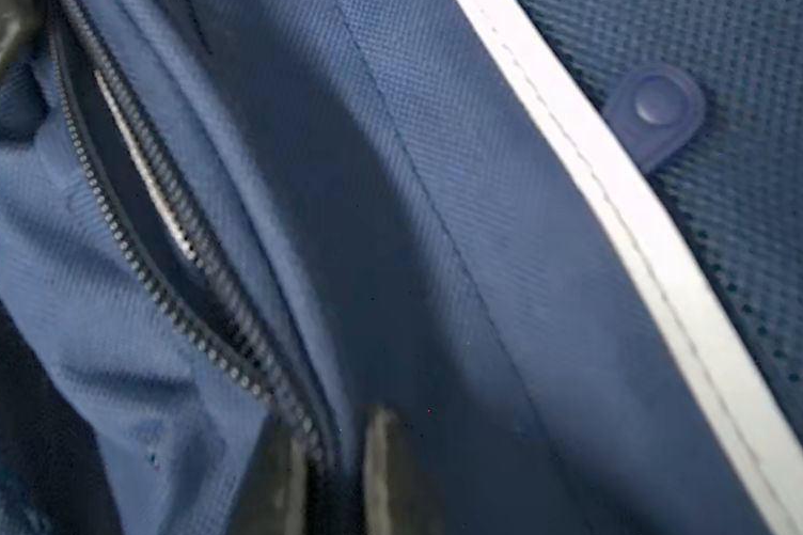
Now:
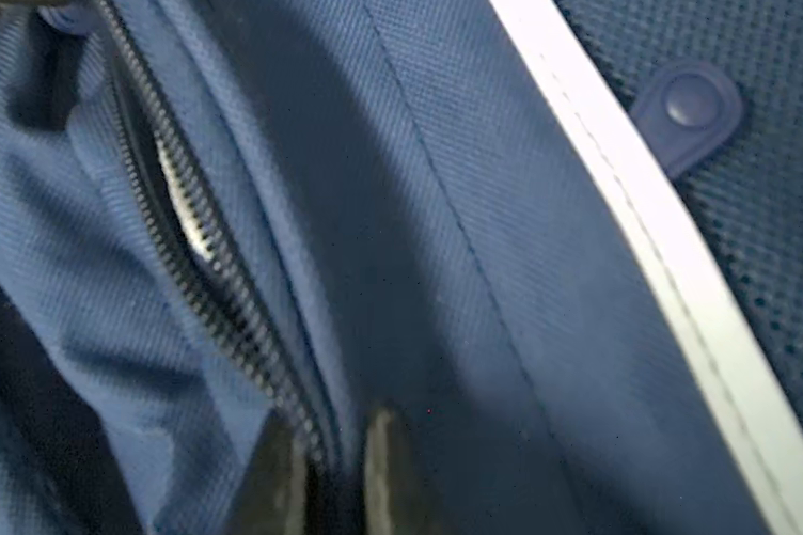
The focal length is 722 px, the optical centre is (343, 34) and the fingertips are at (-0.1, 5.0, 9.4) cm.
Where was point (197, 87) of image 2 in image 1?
[177, 102]
